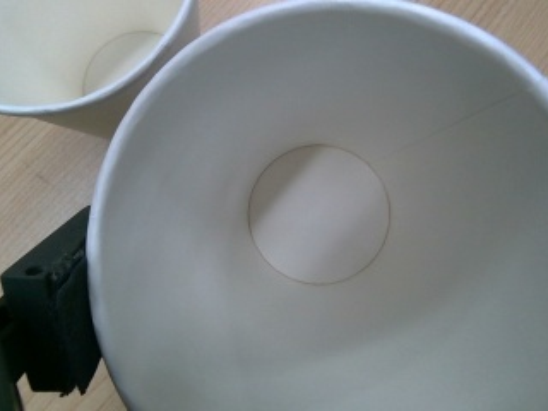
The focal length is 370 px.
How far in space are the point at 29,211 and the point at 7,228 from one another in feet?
0.04

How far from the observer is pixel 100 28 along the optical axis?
0.531ft

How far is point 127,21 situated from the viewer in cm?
16.5

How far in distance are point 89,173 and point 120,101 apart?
10.1cm

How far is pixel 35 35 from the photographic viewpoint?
0.13 m

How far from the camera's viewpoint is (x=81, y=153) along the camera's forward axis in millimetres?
169

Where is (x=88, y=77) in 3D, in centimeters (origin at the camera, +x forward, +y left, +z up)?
(17.1, 8.7, 5.9)

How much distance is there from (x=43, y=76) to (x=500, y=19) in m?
0.21

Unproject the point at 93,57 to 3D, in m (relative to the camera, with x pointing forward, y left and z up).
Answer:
(0.171, 0.085, 0.069)

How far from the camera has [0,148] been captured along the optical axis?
0.17 meters

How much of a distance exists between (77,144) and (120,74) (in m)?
0.04

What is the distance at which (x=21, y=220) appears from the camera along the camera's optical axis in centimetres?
16.5

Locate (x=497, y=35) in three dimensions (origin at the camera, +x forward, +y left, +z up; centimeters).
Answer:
(18.6, -11.1, 8.5)

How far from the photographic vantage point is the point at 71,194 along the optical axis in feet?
0.55

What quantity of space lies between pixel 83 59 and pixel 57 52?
19 mm

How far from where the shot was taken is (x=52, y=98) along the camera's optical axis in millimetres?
138

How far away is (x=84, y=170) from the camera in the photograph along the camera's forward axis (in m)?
0.17
